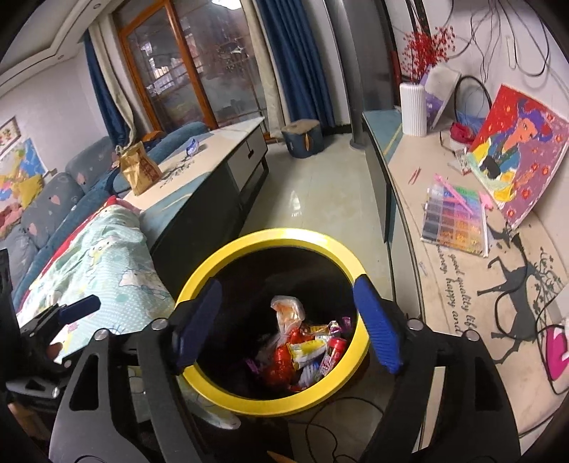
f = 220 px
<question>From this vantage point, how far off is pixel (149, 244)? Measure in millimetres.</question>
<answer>Roughly 601 mm</answer>
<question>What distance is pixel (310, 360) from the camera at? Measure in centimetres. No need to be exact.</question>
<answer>Roughly 35 cm</answer>
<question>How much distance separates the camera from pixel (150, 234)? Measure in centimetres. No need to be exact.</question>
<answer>Roughly 64 cm</answer>
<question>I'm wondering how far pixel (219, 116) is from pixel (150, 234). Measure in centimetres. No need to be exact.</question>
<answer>Roughly 210 cm</answer>
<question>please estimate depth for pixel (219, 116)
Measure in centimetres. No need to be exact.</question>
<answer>Roughly 225 cm</answer>
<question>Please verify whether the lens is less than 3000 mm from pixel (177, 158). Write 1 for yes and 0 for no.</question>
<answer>1</answer>
